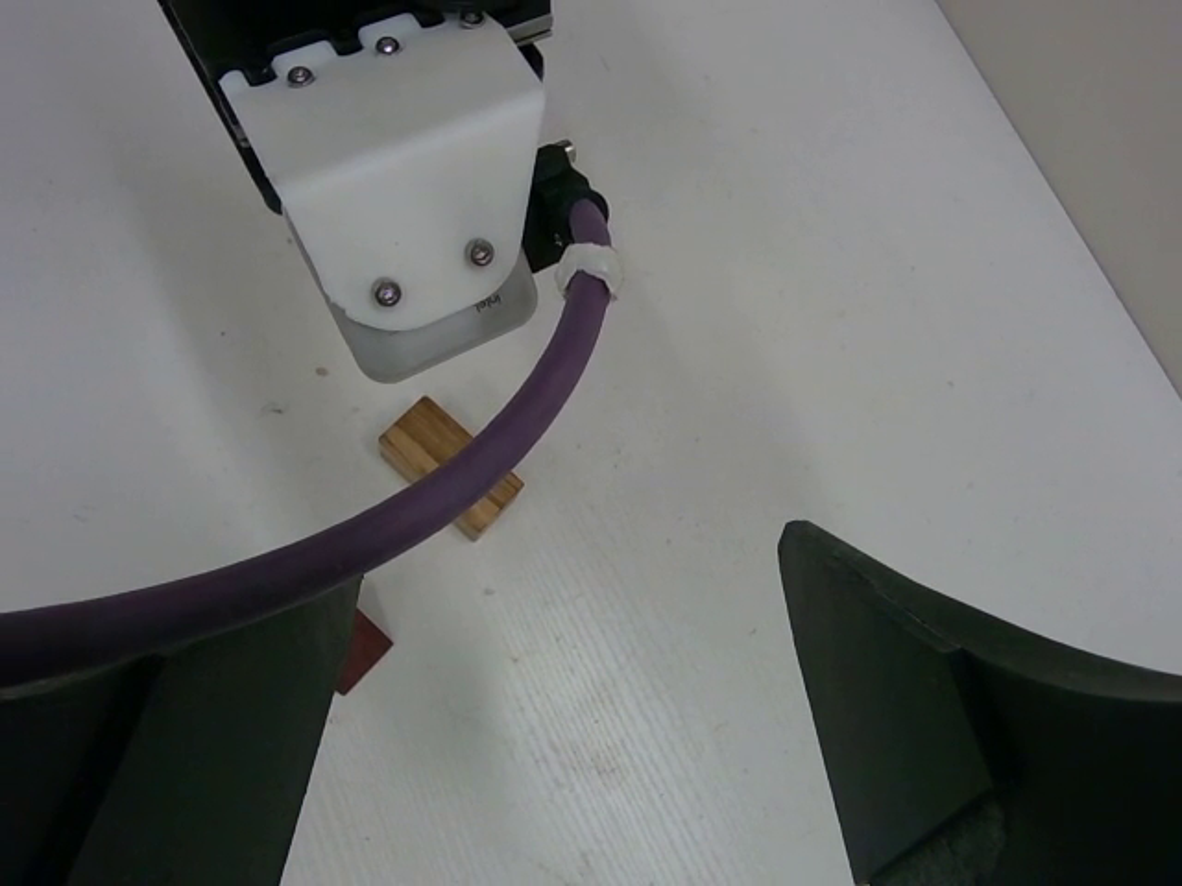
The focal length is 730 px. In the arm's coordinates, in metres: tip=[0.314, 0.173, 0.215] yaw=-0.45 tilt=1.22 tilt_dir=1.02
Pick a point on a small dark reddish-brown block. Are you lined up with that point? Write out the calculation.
Small dark reddish-brown block: pixel (372, 645)
Going straight down, the gripper lands at: (471, 630)
Offset right in the image ≈ -0.041 m
Offset up in the image ≈ -0.007 m
Image right, in the arm's axes = (cos(yaw), sin(yaw)) = (cos(-0.45), sin(-0.45)) = (0.900, -0.435)
Image up, in the arm's axes = (-sin(yaw), cos(yaw)) = (0.435, 0.900)
Move = offset right · image right + offset up · image up = -0.041 · (0.900, -0.435) + (-0.007) · (0.435, 0.900) = (-0.040, 0.012) m
New position = tip + move = (0.314, 0.173) + (-0.040, 0.012) = (0.274, 0.185) m
Length of the move = √((-0.040)² + 0.012²) = 0.042 m
Lined up (within 0.02 m)? 0.042 ≥ 0.02, so no
